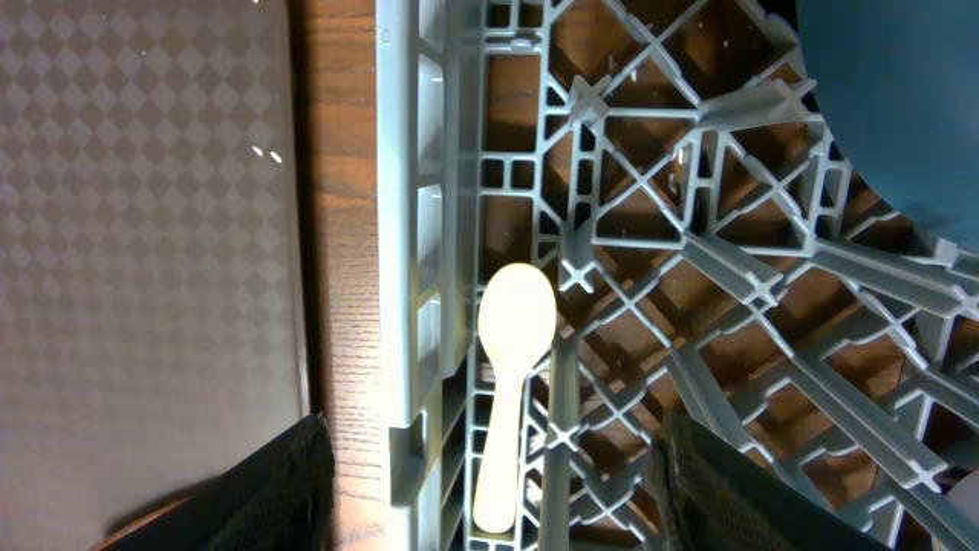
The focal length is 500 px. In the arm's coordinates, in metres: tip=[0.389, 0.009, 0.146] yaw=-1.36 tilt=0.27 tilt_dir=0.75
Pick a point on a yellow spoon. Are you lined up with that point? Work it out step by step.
Yellow spoon: pixel (517, 311)
Spot straight below the gripper: (525, 304)
Error right in the picture ≈ -0.004 m
Error up in the picture ≈ -0.004 m
Picture right, in the arm's axes = (cos(yaw), sin(yaw)) = (cos(-1.36), sin(-1.36)) = (0.209, -0.978)
Picture up, in the arm's axes = (-sin(yaw), cos(yaw)) = (0.978, 0.209)
Move = error right × picture right + error up × picture up = -0.004 × (0.209, -0.978) + (-0.004) × (0.978, 0.209) = (-0.005, 0.003) m
Goal = tip + move = (0.389, 0.009) + (-0.005, 0.003) = (0.384, 0.012) m
Distance to move = √((-0.005)² + 0.003²) = 0.006 m
Lined up (within 0.02 m)? 0.006 < 0.02, so yes
